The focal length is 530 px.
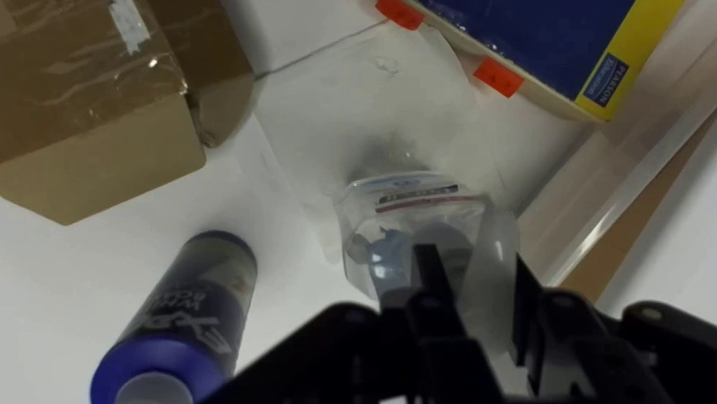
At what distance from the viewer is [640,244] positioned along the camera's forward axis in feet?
0.75

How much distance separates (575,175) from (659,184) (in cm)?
7.2

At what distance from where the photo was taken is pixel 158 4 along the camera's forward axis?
0.24 metres

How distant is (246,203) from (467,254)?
0.20m

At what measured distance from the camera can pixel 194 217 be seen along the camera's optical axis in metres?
0.33

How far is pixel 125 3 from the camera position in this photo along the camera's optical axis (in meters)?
0.24

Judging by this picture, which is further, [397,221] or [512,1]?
[512,1]

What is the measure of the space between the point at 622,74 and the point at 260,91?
0.663 feet

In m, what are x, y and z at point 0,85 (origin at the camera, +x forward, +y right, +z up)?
(0.244, -0.163, 0.053)

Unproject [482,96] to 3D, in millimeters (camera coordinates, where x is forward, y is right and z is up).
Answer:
(323, 76, 64)

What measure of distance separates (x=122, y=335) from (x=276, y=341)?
15.4cm

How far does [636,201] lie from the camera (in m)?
0.24

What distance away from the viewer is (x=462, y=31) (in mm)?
275

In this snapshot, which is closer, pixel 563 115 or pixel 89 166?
pixel 89 166

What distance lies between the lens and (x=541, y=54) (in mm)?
280

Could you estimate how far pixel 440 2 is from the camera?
27.0 cm

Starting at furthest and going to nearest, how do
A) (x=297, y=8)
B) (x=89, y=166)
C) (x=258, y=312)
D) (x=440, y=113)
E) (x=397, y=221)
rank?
1. (x=258, y=312)
2. (x=440, y=113)
3. (x=297, y=8)
4. (x=89, y=166)
5. (x=397, y=221)

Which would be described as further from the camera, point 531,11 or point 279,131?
point 279,131

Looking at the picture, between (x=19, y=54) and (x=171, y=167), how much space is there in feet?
0.26

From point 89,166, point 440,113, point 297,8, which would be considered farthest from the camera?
point 440,113

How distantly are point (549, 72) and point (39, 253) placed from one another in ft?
1.04

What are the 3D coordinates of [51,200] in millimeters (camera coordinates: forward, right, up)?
(271, -156, 1)

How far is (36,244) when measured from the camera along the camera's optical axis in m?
0.32
